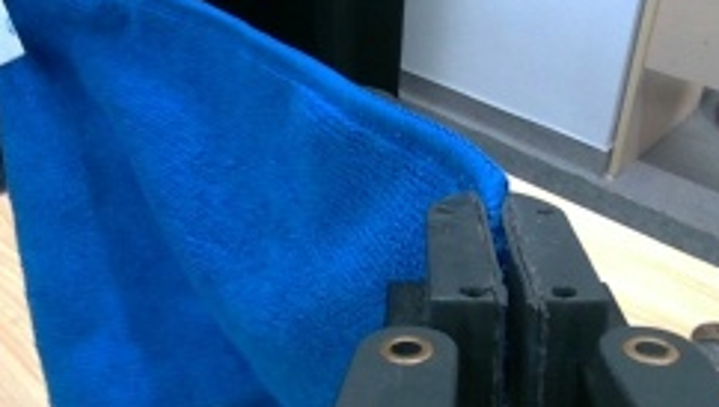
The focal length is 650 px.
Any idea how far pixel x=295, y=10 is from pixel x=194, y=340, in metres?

Looks like 1.673 m.

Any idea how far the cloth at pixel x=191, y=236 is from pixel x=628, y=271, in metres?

Looks like 0.413 m.

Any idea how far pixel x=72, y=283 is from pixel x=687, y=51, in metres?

Looks like 1.542 m.

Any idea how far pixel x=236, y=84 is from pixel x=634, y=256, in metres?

Looks like 0.434 m.

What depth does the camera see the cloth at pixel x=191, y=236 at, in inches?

It's about 7.2 in away.

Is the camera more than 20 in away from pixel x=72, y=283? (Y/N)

N

